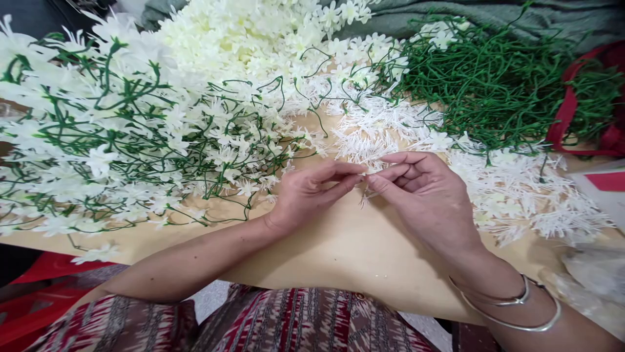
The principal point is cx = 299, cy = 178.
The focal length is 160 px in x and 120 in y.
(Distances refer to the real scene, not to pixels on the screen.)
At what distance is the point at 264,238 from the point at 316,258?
96 millimetres

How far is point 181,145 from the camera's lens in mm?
156

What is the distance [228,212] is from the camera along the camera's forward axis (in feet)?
0.820

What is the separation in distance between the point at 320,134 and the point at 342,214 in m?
0.164

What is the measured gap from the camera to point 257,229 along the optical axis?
191 millimetres

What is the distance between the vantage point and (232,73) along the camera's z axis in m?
0.267

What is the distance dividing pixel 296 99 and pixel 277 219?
0.258 meters

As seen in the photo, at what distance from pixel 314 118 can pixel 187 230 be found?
0.322 metres

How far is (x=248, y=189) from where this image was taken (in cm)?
22.2

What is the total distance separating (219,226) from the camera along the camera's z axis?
248 millimetres

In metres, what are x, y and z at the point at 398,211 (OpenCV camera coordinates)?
(0.101, 0.044, 0.159)

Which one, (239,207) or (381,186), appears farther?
(239,207)

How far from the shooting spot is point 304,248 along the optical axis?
0.230 m

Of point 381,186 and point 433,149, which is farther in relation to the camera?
point 433,149

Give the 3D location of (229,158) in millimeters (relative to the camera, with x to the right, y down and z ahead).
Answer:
(-85, -31, 188)

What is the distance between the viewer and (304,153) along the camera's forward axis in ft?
0.847

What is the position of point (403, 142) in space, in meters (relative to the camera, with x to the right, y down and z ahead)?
(0.166, -0.075, 0.250)

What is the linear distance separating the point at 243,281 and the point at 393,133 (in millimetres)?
375

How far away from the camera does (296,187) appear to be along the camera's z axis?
16.3 cm

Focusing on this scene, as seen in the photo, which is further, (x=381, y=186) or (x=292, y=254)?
(x=292, y=254)

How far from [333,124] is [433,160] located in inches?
6.46
